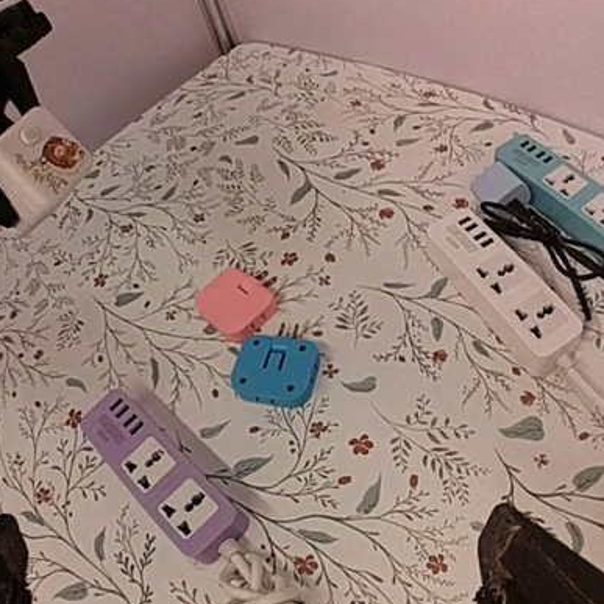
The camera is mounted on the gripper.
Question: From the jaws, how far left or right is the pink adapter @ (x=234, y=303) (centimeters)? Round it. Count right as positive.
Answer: -1

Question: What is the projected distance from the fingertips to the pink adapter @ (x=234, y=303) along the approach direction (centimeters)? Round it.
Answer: 35

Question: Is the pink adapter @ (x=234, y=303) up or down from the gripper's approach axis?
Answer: down

